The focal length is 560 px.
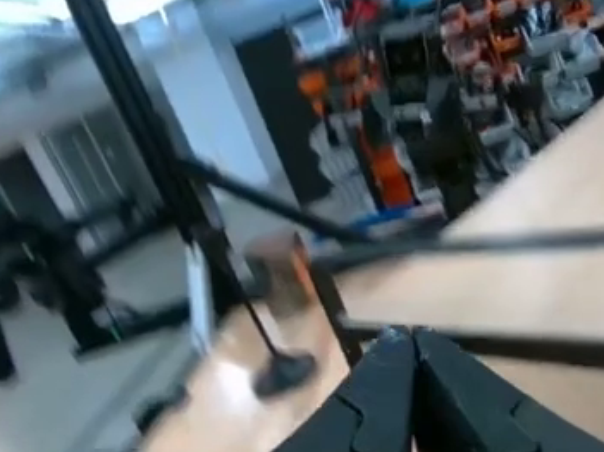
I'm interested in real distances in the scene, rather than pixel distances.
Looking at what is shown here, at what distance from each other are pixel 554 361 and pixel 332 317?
10.5 cm

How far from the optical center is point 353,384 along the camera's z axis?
76 millimetres

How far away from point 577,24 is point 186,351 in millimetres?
2417

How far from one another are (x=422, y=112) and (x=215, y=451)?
38.7 centimetres

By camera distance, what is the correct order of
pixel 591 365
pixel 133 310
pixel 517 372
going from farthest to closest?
pixel 133 310 → pixel 517 372 → pixel 591 365

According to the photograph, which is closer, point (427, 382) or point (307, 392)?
point (427, 382)

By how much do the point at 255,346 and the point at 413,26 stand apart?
40.7cm

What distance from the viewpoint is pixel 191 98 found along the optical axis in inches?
154.32

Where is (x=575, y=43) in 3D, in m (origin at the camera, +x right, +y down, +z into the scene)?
(1.201, -0.798, 2.359)

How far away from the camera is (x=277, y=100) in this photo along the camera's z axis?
3.842m

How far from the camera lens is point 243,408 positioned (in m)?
0.539

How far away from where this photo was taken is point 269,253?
70.0cm

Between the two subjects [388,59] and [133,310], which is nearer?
[388,59]

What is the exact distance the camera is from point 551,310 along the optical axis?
0.180 metres

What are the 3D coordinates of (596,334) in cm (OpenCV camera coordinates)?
(8.9, 3.3, 15.8)

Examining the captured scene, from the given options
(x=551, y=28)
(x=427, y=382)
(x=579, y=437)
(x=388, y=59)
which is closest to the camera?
(x=579, y=437)

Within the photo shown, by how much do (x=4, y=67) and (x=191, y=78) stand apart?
49.91 inches

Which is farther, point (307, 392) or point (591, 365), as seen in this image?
point (307, 392)

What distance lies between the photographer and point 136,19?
3.769 m

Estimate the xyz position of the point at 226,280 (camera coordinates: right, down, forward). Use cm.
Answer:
(-10.9, 8.3, 83.4)

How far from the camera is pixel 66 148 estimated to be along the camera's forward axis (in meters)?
4.068

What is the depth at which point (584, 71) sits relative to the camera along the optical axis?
2.306 meters

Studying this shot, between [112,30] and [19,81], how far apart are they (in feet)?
12.230
